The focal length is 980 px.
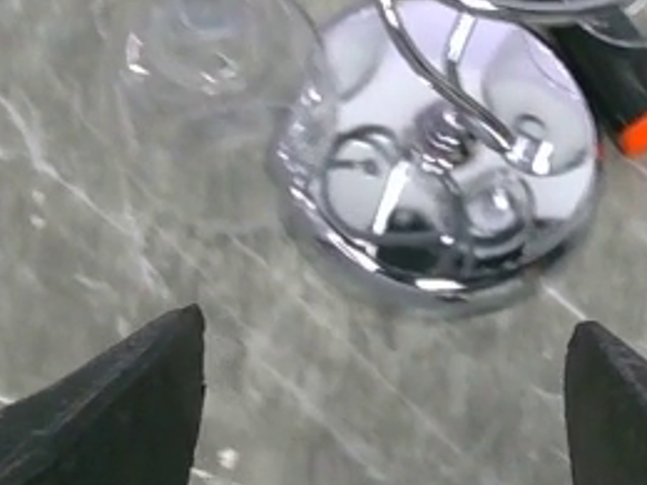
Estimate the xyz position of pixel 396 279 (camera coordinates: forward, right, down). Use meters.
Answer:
(0.393, 0.030, 0.015)

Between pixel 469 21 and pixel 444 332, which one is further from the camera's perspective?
pixel 469 21

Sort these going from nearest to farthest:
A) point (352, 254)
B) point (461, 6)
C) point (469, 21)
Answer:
point (461, 6) → point (352, 254) → point (469, 21)

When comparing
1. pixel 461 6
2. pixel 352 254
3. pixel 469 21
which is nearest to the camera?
pixel 461 6

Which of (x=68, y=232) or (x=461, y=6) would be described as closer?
(x=461, y=6)

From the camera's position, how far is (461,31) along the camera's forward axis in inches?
16.78

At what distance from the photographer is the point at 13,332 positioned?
38.8cm

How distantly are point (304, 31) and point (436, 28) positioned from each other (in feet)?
0.19

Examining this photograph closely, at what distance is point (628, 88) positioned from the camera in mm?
415

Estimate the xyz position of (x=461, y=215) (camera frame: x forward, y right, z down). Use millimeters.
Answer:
(407, 58, -12)

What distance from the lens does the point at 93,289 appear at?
39.5cm

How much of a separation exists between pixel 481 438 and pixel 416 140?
0.13 m

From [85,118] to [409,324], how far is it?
160mm

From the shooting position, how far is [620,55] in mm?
417

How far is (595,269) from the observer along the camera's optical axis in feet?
1.37

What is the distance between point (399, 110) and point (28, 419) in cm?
32.9

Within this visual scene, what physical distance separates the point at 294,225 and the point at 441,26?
0.369 ft

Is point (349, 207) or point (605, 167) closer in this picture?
point (349, 207)

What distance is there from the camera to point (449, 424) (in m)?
0.39

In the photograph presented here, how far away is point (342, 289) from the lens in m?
0.40

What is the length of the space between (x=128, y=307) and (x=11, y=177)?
2.85 inches

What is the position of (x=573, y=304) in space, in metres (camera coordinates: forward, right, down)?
(0.411, 0.107, 0.027)

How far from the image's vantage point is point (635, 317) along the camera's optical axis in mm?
412
